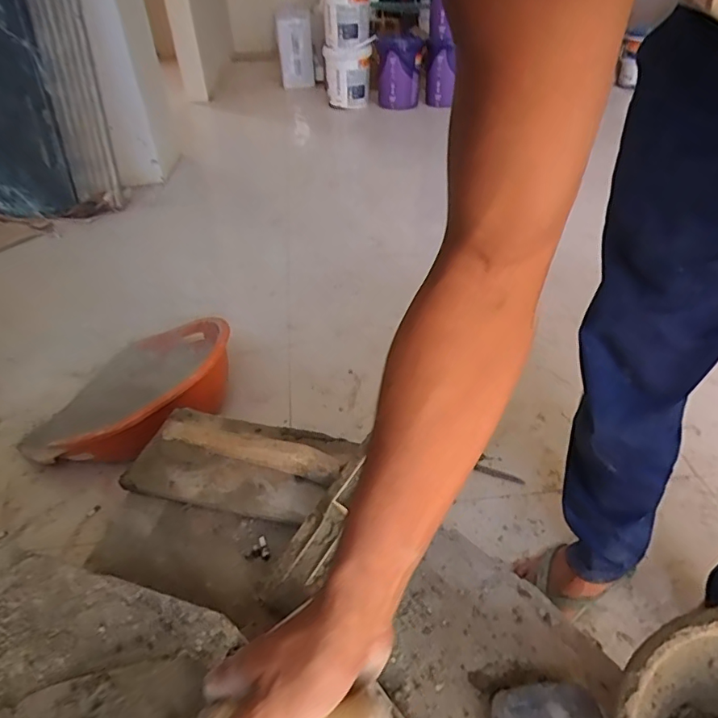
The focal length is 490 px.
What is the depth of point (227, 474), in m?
0.751
